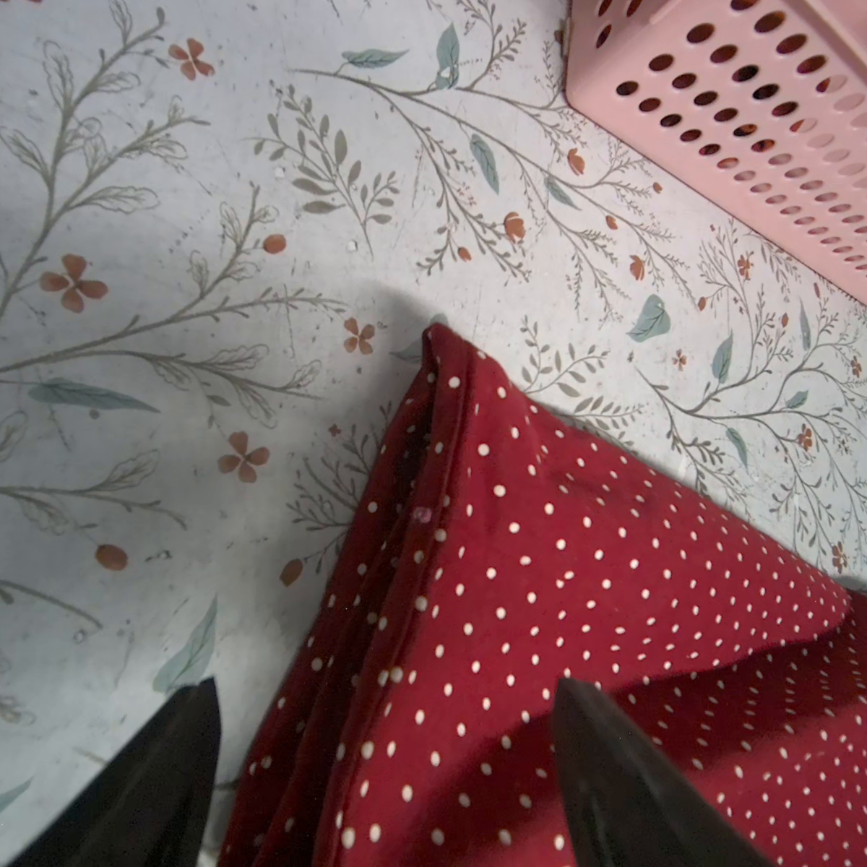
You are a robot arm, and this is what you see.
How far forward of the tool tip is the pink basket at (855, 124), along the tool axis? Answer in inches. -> Approximately 7.0 inches.
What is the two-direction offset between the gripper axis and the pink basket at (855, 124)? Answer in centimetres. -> Right by 20.3 centimetres / up by 10.4 centimetres.
